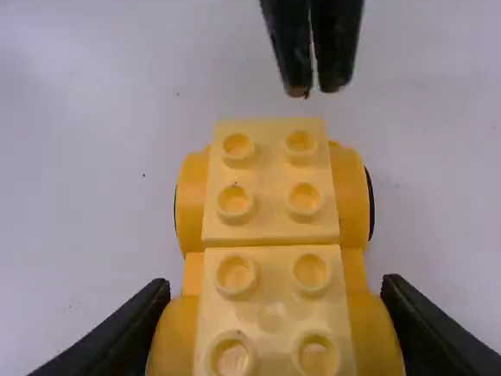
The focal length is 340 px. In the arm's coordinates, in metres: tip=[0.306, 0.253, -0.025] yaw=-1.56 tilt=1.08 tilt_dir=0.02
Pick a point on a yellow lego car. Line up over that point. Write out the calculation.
Yellow lego car: at (269, 182)
Where the gripper would land: (279, 296)
Offset right in the image ~ -0.002 m
Offset up in the image ~ 0.022 m
Image right, in the arm's axes = (cos(yaw), sin(yaw)) = (cos(-1.56), sin(-1.56)) = (0.011, -1.000)
Image up, in the arm's axes = (-sin(yaw), cos(yaw)) = (1.000, 0.011)
Move = offset right * image right + offset up * image up = -0.002 * (0.011, -1.000) + 0.022 * (1.000, 0.011) = (0.022, 0.002) m
New position = tip + move = (0.306, 0.253) + (0.022, 0.002) = (0.328, 0.255) m
Length of the move = sqrt(0.022**2 + 0.002**2) = 0.022 m
Lined up before the move (within 0.02 m)? 0.022 >= 0.02, so no
